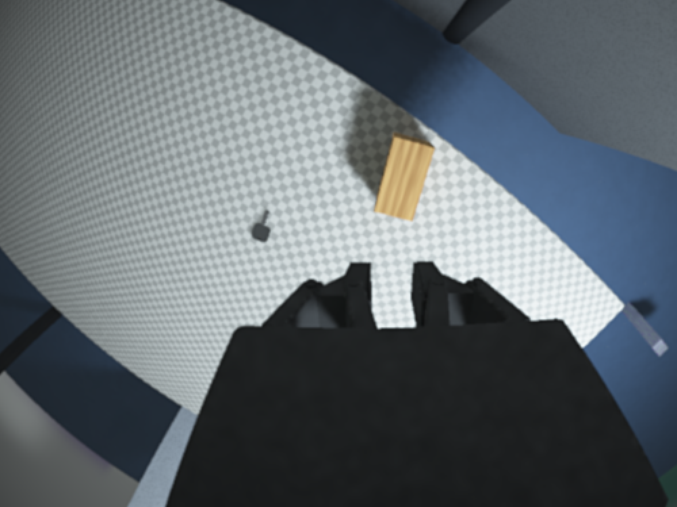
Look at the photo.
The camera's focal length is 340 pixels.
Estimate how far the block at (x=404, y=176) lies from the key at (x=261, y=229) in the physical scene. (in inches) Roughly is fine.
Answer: 8 in
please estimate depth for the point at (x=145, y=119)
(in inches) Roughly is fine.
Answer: 16 in
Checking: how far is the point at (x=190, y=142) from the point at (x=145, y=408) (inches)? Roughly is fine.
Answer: 94 in
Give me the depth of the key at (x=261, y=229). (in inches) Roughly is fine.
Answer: 18 in
